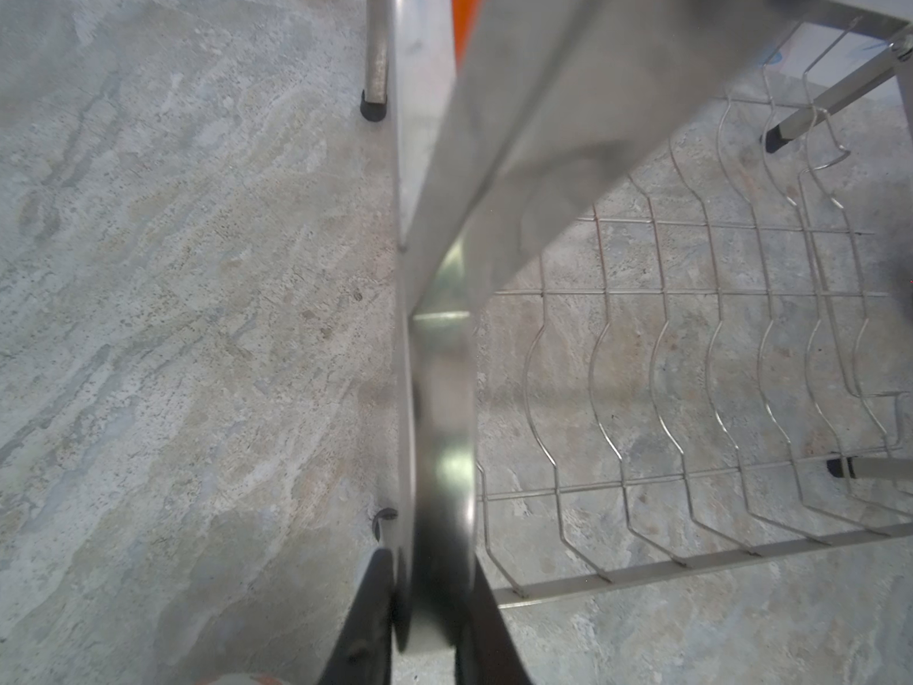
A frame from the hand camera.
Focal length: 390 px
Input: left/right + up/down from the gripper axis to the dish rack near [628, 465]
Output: It's 0.128 metres to the right and 0.077 metres down in the gripper's frame.
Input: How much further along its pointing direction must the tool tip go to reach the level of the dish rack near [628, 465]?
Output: Approximately 0.117 metres.
